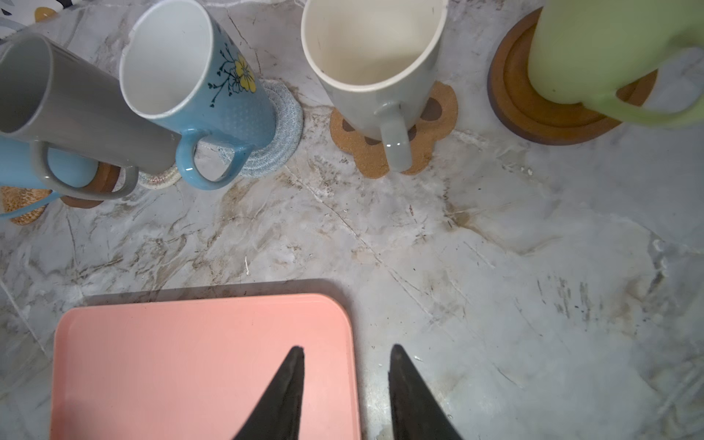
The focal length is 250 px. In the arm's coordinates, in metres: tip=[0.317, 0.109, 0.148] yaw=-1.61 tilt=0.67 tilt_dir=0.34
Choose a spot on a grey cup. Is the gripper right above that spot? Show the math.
Grey cup: pixel (64, 107)
Where the gripper would land: (386, 299)
Error right in the image ≈ -0.233 m
Error up in the image ≈ 0.146 m
Image right, in the arm's axes = (cos(yaw), sin(yaw)) = (cos(-1.61), sin(-1.61)) = (-0.039, -0.999)
Image up, in the arm's axes = (-sin(yaw), cos(yaw)) = (0.999, -0.039)
Move = error right * image right + error up * image up = -0.233 * (-0.039, -0.999) + 0.146 * (0.999, -0.039) = (0.155, 0.227) m
Target = tip + move = (0.317, 0.109) + (0.155, 0.227) = (0.472, 0.336) m
Length of the move = sqrt(0.155^2 + 0.227^2) = 0.275 m
Lined up (within 0.02 m)? 0.275 >= 0.02, so no
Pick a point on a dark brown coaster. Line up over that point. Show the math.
Dark brown coaster: pixel (548, 123)
Where the gripper would land: (386, 299)
Error right in the image ≈ 0.132 m
Error up in the image ≈ 0.133 m
Image right, in the arm's axes = (cos(yaw), sin(yaw)) = (cos(-1.61), sin(-1.61)) = (-0.039, -0.999)
Image up, in the arm's axes = (-sin(yaw), cos(yaw)) = (0.999, -0.039)
Move = error right * image right + error up * image up = 0.132 * (-0.039, -0.999) + 0.133 * (0.999, -0.039) = (0.128, -0.137) m
Target = tip + move = (0.317, 0.109) + (0.128, -0.137) = (0.445, -0.028) m
Length of the move = sqrt(0.128^2 + (-0.137)^2) = 0.187 m
Lined up before moving (within 0.02 m)? 0.187 >= 0.02, so no
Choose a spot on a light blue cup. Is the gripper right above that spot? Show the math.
Light blue cup: pixel (177, 48)
Where the gripper would land: (386, 299)
Error right in the image ≈ -0.146 m
Error up in the image ≈ 0.188 m
Image right, in the arm's axes = (cos(yaw), sin(yaw)) = (cos(-1.61), sin(-1.61)) = (-0.039, -0.999)
Image up, in the arm's axes = (-sin(yaw), cos(yaw)) = (0.999, -0.039)
Move = error right * image right + error up * image up = -0.146 * (-0.039, -0.999) + 0.188 * (0.999, -0.039) = (0.194, 0.139) m
Target = tip + move = (0.317, 0.109) + (0.194, 0.139) = (0.511, 0.248) m
Length of the move = sqrt(0.194^2 + 0.139^2) = 0.239 m
Lined up (within 0.02 m)? 0.239 >= 0.02, so no
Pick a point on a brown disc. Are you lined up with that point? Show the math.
Brown disc: pixel (103, 182)
Where the gripper would land: (386, 299)
Error right in the image ≈ -0.356 m
Error up in the image ≈ 0.127 m
Image right, in the arm's axes = (cos(yaw), sin(yaw)) = (cos(-1.61), sin(-1.61)) = (-0.039, -0.999)
Image up, in the arm's axes = (-sin(yaw), cos(yaw)) = (0.999, -0.039)
Move = error right * image right + error up * image up = -0.356 * (-0.039, -0.999) + 0.127 * (0.999, -0.039) = (0.141, 0.351) m
Target = tip + move = (0.317, 0.109) + (0.141, 0.351) = (0.458, 0.460) m
Length of the move = sqrt(0.141^2 + 0.351^2) = 0.378 m
Lined up (within 0.02 m)? 0.378 >= 0.02, so no
